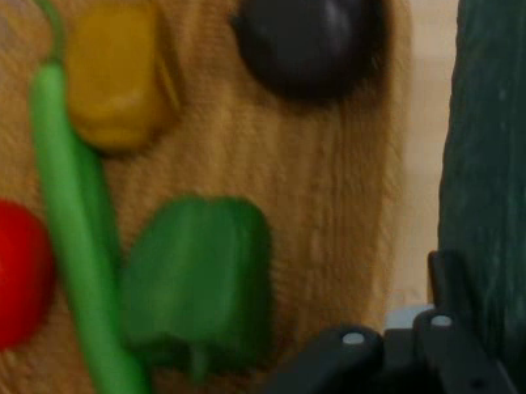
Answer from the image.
**Question:** If a horizontal line swept down the image from its top edge, which would it touch first, the green pepper at pixel 194,278 or the cucumber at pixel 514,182?
a: the green pepper
b: the cucumber
**Answer:** b

**Question:** Picture this frame reflected across its horizontal center line. On which side of the green pepper at pixel 194,278, left or right, does the cucumber land?
a: left
b: right
**Answer:** b

**Question:** Suppose the picture is mirrored top-to-bottom. Is the cucumber then to the right or left of the green pepper at pixel 194,278?
a: right
b: left
**Answer:** a

**Question:** In a depth map coloured red for near and blue for far, would the green pepper at pixel 194,278 be bluer than the cucumber?
a: yes
b: no
**Answer:** a

